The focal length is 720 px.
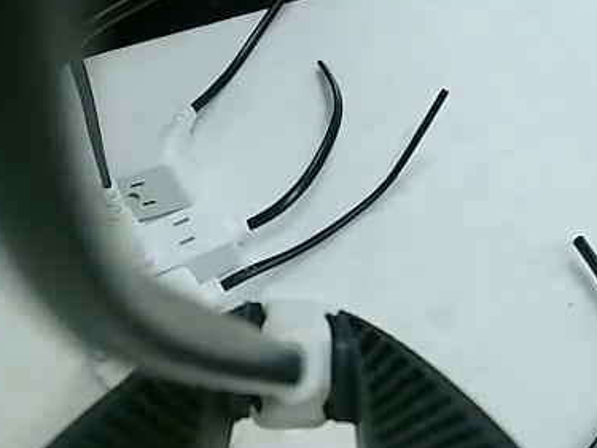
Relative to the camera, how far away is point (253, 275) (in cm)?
29.8

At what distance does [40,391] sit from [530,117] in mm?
237

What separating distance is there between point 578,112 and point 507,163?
0.132ft

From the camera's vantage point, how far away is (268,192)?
1.083 feet

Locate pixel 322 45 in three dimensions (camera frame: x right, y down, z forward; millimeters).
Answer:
(13, -96, 385)

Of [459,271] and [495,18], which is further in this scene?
[495,18]

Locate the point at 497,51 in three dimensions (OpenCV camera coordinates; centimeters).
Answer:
(9.6, -8.3, 34.6)

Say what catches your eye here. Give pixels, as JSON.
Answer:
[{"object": "white plug", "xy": [290, 370]}]

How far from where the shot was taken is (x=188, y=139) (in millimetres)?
350

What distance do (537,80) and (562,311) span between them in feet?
0.398

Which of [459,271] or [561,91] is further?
[561,91]

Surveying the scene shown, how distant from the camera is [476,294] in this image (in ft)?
0.884

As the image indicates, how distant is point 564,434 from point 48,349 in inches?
8.11

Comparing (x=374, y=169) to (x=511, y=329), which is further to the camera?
(x=374, y=169)

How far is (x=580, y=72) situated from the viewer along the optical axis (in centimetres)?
32.4

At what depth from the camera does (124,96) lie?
406 mm

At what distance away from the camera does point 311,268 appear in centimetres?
29.7

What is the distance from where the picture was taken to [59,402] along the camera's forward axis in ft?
0.956
